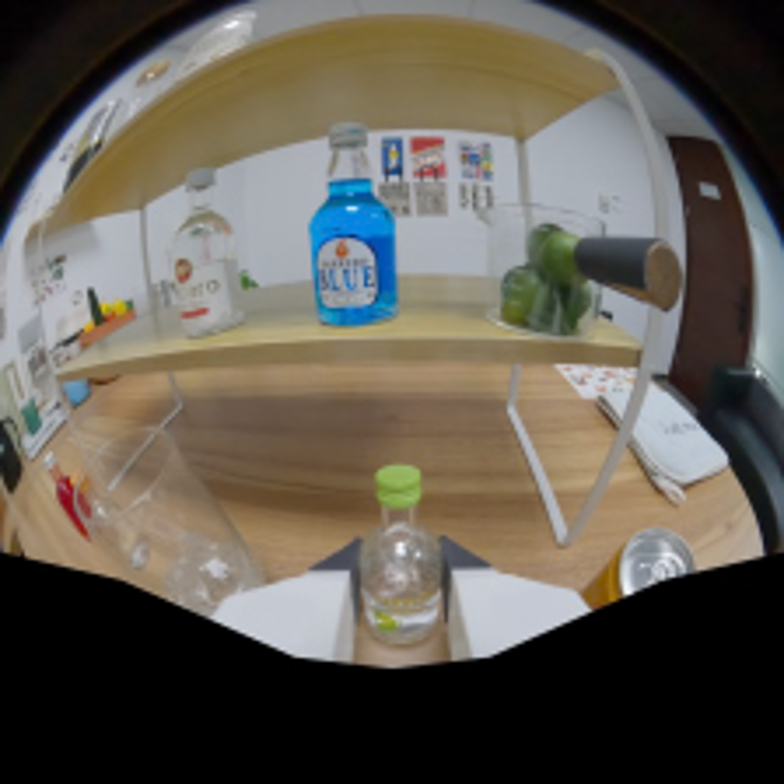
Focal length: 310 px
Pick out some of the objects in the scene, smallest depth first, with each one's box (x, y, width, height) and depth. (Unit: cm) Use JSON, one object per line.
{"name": "green lime", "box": [539, 231, 45, 56], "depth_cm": 9.8}
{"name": "green lime", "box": [525, 224, 35, 42], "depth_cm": 9.9}
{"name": "clear glass pitcher", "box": [480, 203, 126, 133], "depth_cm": 10.2}
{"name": "green lime", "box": [560, 280, 32, 52], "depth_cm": 10.4}
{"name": "green lime", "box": [525, 284, 39, 52], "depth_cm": 11.1}
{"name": "green lime", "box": [500, 266, 42, 60], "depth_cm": 11.2}
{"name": "blue liquor bottle", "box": [308, 122, 91, 204], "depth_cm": 11.7}
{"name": "clear glass liquor bottle", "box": [168, 168, 77, 168], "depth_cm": 12.3}

